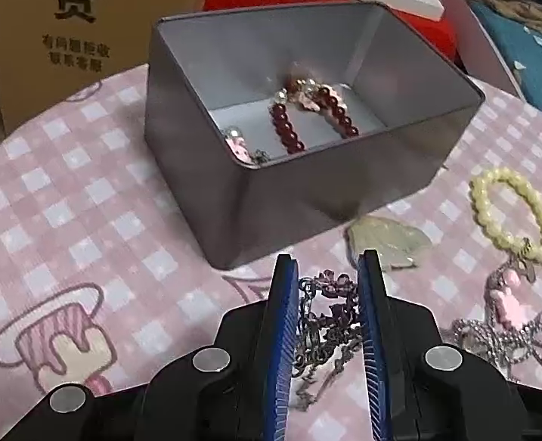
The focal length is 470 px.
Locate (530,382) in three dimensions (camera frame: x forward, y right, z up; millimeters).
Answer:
(198, 125, -85)

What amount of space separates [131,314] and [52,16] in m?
0.819

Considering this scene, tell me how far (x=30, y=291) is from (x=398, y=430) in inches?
6.38

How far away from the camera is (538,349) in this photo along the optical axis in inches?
8.26

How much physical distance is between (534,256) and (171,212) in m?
0.202

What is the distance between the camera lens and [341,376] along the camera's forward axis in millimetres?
186

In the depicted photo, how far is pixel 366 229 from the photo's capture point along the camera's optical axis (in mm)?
224

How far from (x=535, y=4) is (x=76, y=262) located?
1469mm

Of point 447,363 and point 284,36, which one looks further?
point 284,36

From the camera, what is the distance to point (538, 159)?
307mm

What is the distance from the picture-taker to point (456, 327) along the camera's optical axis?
0.208 m

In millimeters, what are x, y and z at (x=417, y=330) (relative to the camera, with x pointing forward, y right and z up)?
(88, 29, -23)

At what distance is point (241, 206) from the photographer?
16.8 cm

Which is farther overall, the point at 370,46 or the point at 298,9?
the point at 370,46

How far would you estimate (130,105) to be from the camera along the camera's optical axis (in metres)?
0.250

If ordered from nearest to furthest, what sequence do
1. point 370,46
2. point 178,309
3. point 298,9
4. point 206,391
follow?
1. point 206,391
2. point 178,309
3. point 298,9
4. point 370,46

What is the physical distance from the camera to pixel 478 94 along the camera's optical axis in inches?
8.44

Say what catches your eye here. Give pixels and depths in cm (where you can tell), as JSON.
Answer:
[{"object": "dark red bead bracelet", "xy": [314, 112]}, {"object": "grey metal tin", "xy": [332, 184], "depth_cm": 19.1}, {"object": "silver chain necklace", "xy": [329, 333]}]
